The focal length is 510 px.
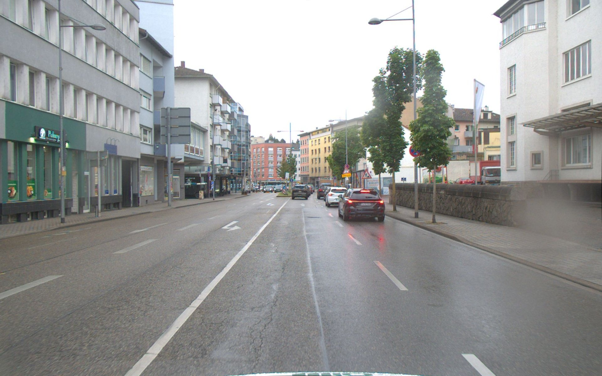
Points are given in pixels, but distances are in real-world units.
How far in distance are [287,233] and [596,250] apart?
8.94 m

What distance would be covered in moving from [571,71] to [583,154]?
18.1ft

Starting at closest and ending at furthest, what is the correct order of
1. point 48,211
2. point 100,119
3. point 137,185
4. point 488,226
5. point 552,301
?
point 552,301 → point 488,226 → point 48,211 → point 100,119 → point 137,185

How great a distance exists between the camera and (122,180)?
36019 mm

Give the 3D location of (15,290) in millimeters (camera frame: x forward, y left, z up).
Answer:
(7658, 4390, -1523)

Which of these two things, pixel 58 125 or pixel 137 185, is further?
pixel 137 185

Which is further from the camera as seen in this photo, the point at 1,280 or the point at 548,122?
the point at 548,122

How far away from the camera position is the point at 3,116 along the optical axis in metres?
21.4

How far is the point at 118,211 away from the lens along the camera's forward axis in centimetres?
3547

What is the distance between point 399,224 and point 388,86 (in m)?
9.79

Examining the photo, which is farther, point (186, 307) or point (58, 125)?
point (58, 125)

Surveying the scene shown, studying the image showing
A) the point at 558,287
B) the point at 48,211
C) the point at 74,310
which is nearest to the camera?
the point at 74,310

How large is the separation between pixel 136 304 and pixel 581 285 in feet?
22.7

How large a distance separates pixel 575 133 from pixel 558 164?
282 centimetres

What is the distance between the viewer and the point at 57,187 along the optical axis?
26462mm

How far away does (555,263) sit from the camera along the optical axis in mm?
10217

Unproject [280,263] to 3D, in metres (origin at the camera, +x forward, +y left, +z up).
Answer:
(10.35, 0.53, -1.53)

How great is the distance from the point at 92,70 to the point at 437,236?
23.7 meters

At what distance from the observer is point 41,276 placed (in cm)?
892

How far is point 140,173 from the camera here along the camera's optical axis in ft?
131

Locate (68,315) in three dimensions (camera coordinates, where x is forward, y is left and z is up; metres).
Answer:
(6.02, 2.83, -1.48)

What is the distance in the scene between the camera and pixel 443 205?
998 inches

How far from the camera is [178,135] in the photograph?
4276 centimetres
